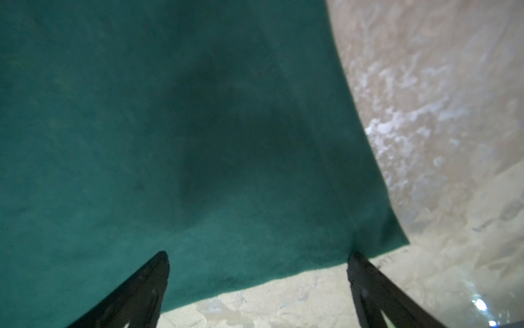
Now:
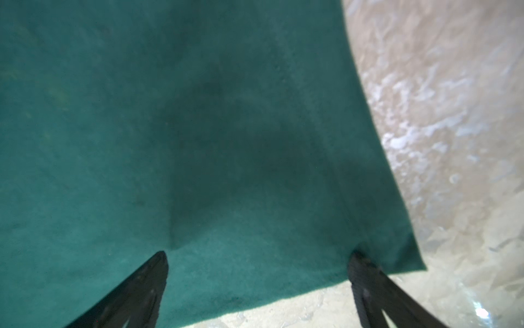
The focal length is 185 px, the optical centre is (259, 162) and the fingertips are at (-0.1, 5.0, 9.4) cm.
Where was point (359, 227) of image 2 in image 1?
[345, 209]
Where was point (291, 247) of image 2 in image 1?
[282, 229]
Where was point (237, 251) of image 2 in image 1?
[231, 233]
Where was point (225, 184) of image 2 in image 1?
[220, 168]
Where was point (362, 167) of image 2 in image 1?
[347, 153]
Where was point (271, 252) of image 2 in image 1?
[263, 234]
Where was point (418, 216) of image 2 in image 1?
[405, 198]
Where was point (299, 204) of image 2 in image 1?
[288, 188]
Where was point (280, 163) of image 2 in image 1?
[272, 148]
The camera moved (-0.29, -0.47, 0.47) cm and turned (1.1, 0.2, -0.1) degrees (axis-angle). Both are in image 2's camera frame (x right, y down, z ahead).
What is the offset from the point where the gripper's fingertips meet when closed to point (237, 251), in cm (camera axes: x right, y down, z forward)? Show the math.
In image 1: (231, 233)
Lens distortion: small, but non-square pixels can throw off triangulation
Estimated depth ≈ 10.4 cm
Right of the camera ≈ -1.2 cm
Down from the camera ≈ 4.7 cm
From the fingertips = (right, down, depth) - fingertips = (-1.2, 4.7, 10.4) - (-0.1, 5.0, 9.4) = (-1.1, -0.3, 1.0) cm
Between the fingers? maybe
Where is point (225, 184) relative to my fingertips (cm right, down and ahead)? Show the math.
In image 1: (220, 168)
Lens distortion: small, but non-square pixels can throw off triangulation
Estimated depth ≈ 8.8 cm
Right of the camera = (x - centre x) × depth / focal length = (225 - 259) × 8.8 / 185 = -1.6 cm
Down from the camera = (y - centre y) × depth / focal length = (184 - 162) × 8.8 / 185 = 1.0 cm
From the fingertips = (right, down, depth) - fingertips = (-1.6, 1.0, 8.8) - (-0.1, 5.0, 9.4) = (-1.5, -4.0, -0.6) cm
Between the fingers? no
